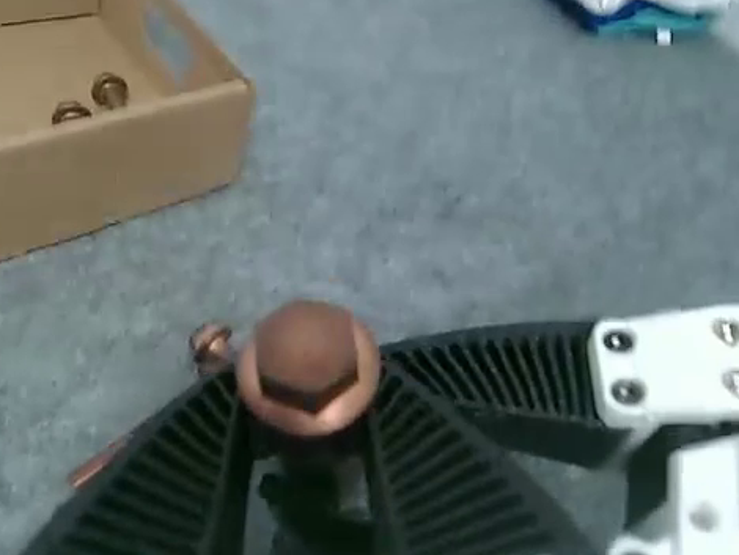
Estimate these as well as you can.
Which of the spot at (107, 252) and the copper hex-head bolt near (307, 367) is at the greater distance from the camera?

the spot at (107, 252)

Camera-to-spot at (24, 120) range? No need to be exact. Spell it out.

three hundred eighty-five millimetres

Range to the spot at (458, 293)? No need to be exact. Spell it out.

three hundred eighty-one millimetres

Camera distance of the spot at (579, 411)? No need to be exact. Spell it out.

one hundred thirty-two millimetres

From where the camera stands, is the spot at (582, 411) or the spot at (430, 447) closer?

the spot at (430, 447)

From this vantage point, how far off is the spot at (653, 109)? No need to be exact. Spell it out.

five hundred fifty-eight millimetres

